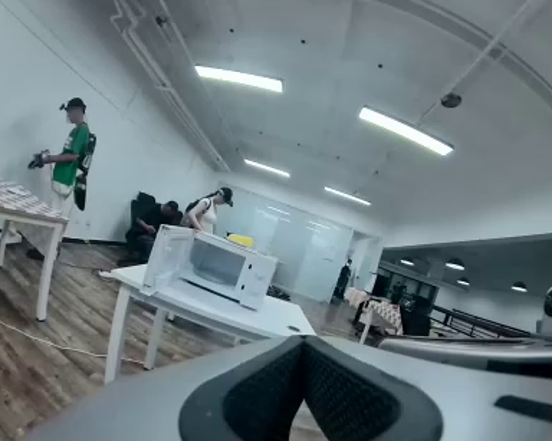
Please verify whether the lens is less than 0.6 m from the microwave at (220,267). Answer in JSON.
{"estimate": false}
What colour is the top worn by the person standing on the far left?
The person on the far left is wearing a green top.
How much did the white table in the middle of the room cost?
The photo can't show what the table cost, so I can't tell.
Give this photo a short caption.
People working in a room with tables
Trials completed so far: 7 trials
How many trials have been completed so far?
7 trials
